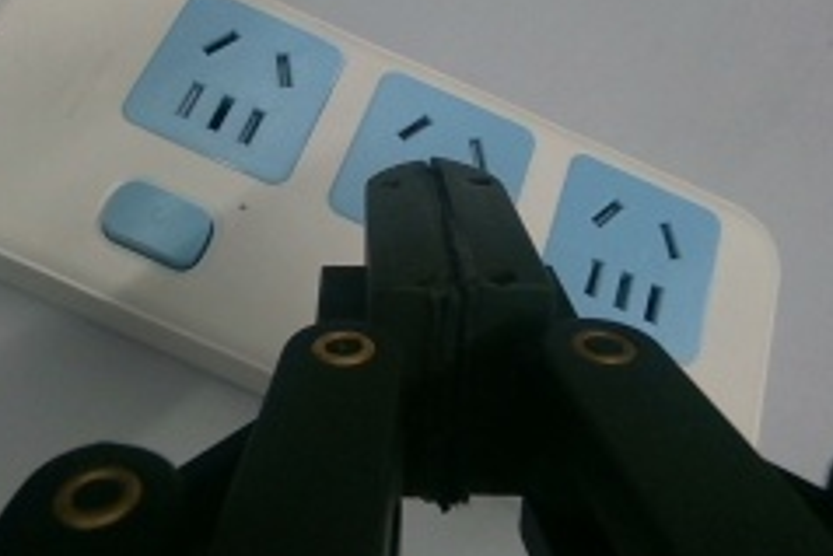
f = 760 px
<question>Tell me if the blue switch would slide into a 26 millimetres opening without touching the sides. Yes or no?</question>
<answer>Yes.</answer>
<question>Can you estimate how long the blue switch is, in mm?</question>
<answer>19</answer>
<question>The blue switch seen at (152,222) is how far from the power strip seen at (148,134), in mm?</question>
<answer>17</answer>
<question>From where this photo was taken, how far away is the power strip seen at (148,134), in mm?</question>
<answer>141</answer>
